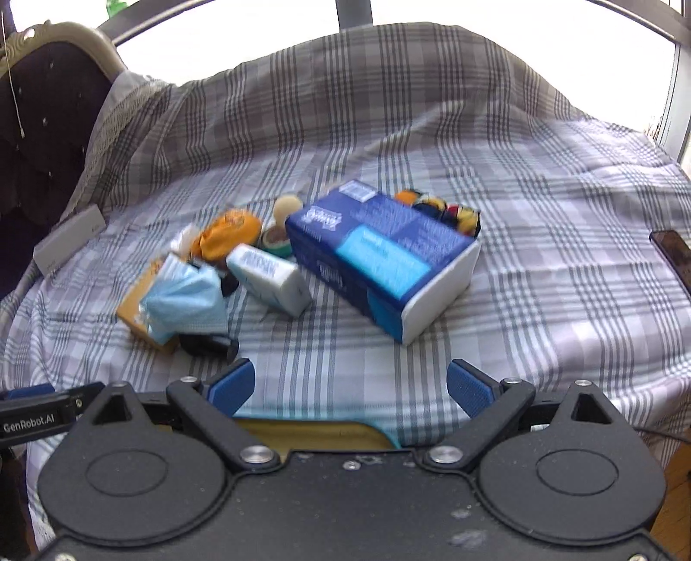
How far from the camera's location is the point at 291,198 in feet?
1.165

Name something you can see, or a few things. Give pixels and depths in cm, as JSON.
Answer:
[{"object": "orange pouch", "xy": [227, 233], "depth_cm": 33.6}, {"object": "small white tissue pack", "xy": [270, 276], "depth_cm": 27.4}, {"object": "large blue tissue pack", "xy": [380, 258], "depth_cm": 25.9}, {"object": "gold tin tray", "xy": [311, 434], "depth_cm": 23.6}, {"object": "black cylinder", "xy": [207, 345], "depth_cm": 27.0}, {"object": "crumpled blue face mask", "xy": [186, 297], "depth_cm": 26.5}]

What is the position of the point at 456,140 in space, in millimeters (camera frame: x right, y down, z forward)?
(179, -250, 506)

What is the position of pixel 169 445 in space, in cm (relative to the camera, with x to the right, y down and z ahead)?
(-3.8, 3.3, 5.2)

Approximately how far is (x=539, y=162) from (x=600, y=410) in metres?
0.504

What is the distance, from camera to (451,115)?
48.9 cm

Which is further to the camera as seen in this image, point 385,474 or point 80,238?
point 80,238

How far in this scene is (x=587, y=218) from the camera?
13.49 inches

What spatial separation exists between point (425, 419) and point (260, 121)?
0.544 meters

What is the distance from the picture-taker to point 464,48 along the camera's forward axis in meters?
0.440

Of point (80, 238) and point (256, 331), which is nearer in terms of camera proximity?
point (256, 331)

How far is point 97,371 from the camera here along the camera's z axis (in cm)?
28.8

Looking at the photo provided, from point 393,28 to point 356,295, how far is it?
0.487 metres

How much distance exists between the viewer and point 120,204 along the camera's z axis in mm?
547

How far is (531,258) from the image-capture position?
1.022ft

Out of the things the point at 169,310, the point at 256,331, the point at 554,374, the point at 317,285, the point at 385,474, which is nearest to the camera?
the point at 385,474

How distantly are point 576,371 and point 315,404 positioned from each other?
0.747ft

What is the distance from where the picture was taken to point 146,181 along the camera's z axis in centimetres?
54.7
